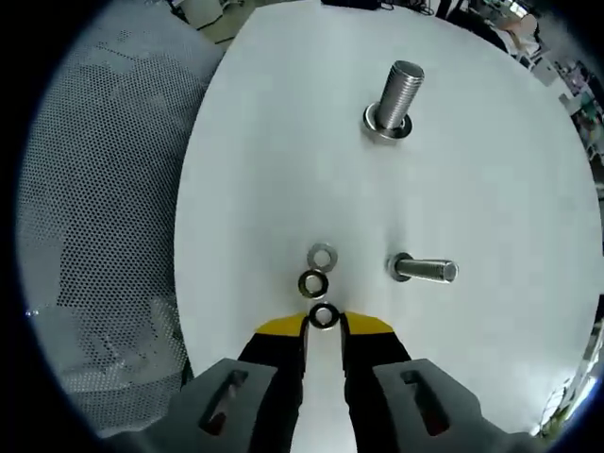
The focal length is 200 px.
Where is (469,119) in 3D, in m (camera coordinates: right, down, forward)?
(0.160, -0.115, 0.143)

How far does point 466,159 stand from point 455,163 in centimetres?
1.8

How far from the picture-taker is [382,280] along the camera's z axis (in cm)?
12.4

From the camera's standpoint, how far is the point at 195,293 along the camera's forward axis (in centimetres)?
12.6

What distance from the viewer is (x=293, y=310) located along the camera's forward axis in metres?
0.12

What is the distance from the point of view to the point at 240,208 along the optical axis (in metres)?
0.13

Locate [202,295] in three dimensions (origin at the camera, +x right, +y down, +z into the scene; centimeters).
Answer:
(-8.6, 5.0, 12.5)

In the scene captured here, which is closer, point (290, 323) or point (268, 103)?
point (290, 323)

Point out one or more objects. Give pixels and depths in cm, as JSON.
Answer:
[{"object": "table", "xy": [264, 170], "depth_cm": 13.7}, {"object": "washer", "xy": [324, 316], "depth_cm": 11.9}, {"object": "big stud", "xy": [396, 94], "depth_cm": 9.1}]

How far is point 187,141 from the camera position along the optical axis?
6.48 inches

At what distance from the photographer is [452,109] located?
0.14 m

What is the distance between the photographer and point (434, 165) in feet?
0.44

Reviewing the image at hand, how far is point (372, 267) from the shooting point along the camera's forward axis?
12.6 centimetres

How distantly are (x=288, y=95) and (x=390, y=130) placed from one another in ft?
0.31

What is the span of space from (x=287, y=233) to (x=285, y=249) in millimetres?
11

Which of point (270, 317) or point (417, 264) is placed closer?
point (417, 264)

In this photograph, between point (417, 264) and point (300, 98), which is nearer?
point (417, 264)

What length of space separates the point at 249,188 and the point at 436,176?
142 mm
